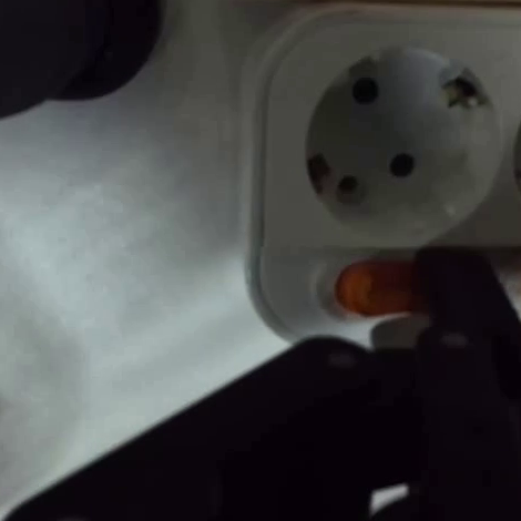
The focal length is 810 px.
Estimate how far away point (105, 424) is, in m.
0.215
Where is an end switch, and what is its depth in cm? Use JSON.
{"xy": [368, 286], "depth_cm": 16.8}
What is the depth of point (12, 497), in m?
0.218
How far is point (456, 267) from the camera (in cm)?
15.8
